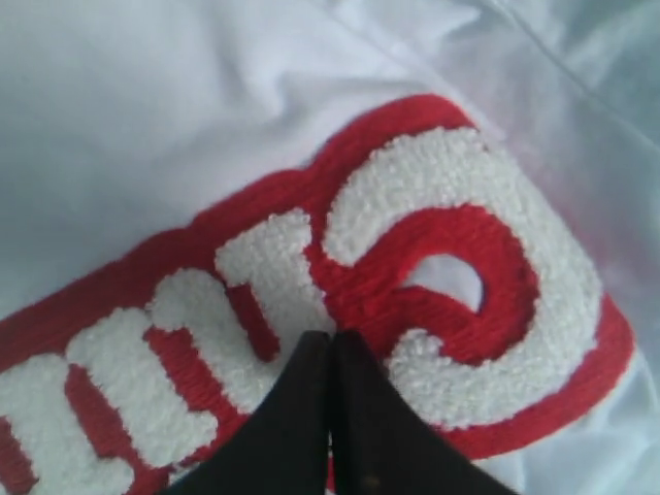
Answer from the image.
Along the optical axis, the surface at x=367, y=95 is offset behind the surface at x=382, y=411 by 43 mm.
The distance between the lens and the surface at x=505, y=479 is 137 mm.
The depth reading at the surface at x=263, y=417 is 80 mm.
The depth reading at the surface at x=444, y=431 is 127 mm.
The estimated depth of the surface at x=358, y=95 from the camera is 124 mm.
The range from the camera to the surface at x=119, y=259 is 125 mm.
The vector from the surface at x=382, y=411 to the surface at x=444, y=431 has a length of 54 mm.
